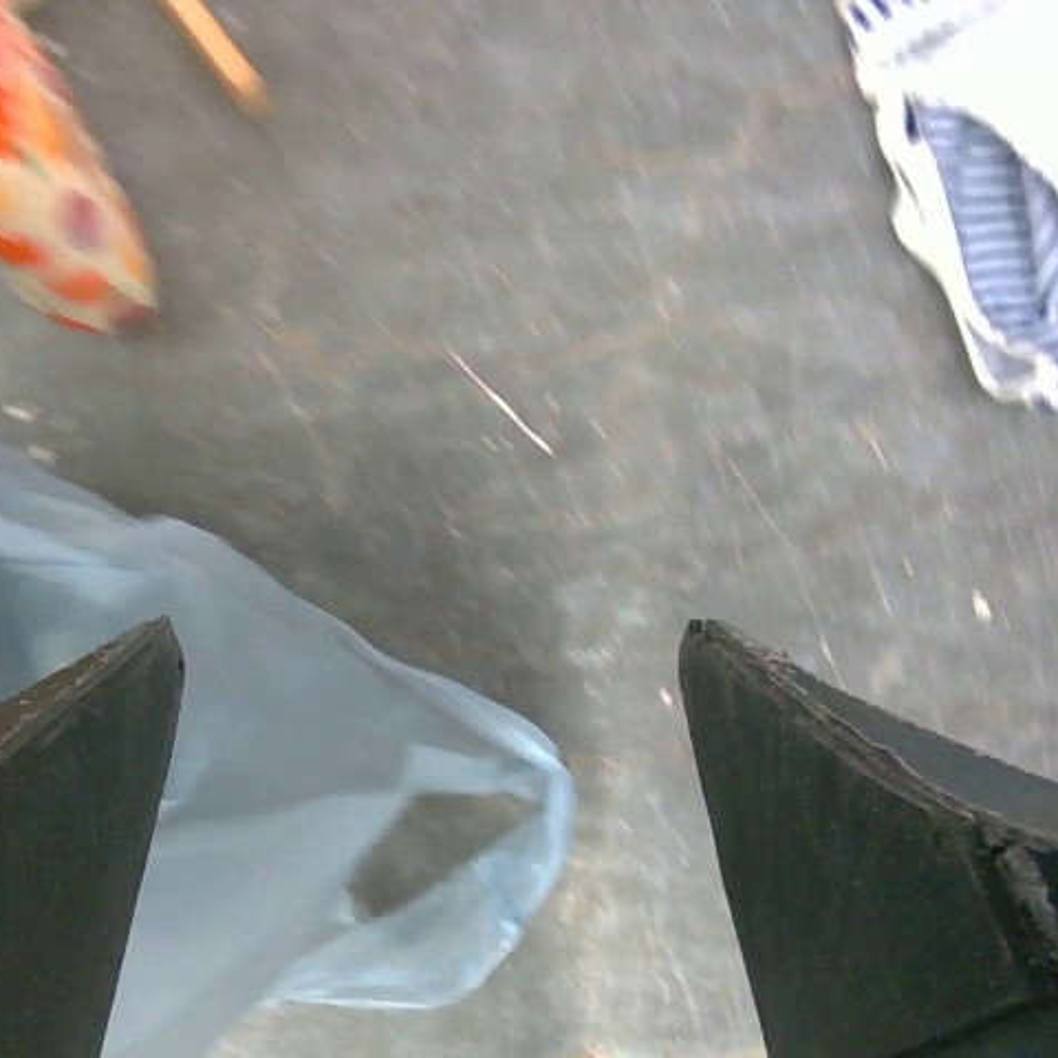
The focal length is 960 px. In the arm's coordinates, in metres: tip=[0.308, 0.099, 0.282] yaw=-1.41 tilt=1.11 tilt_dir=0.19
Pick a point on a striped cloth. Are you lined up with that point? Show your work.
Striped cloth: pixel (990, 76)
Going straight down, the gripper lands at: (473, 704)
Offset right in the image ≈ 0.240 m
Offset up in the image ≈ 0.279 m
Image right, in the arm's axes = (cos(yaw), sin(yaw)) = (cos(-1.41), sin(-1.41)) = (0.160, -0.987)
Image up, in the arm's axes = (-sin(yaw), cos(yaw)) = (0.987, 0.160)
Move = offset right × image right + offset up × image up = 0.240 × (0.160, -0.987) + 0.279 × (0.987, 0.160) = (0.314, -0.192) m
Goal = tip + move = (0.308, 0.099) + (0.314, -0.192) = (0.622, -0.093) m
Length of the move = √(0.314² + (-0.192)²) = 0.368 m
Lined up (within 0.02 m)? 0.368 ≥ 0.02, so no
